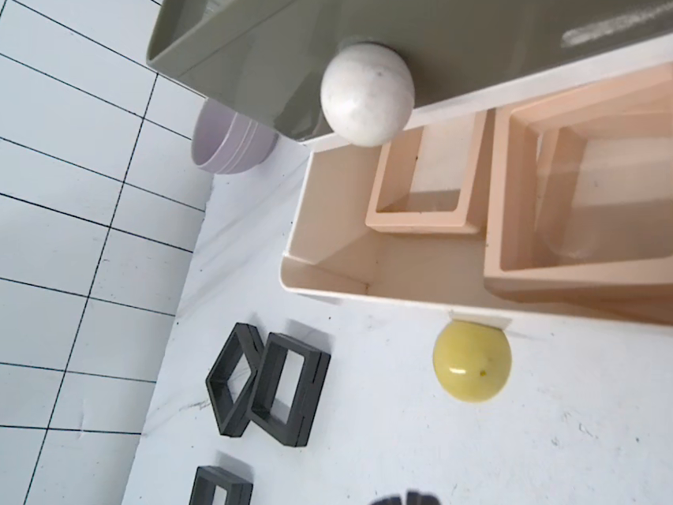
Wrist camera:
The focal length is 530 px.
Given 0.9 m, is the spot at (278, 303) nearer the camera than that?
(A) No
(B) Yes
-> B
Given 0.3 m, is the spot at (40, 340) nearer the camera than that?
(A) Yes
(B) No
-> B
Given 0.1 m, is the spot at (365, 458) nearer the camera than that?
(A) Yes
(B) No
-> B
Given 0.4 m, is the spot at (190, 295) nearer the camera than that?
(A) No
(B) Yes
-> A
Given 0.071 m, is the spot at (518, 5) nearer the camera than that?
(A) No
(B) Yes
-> A
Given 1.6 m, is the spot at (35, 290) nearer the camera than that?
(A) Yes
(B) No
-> A
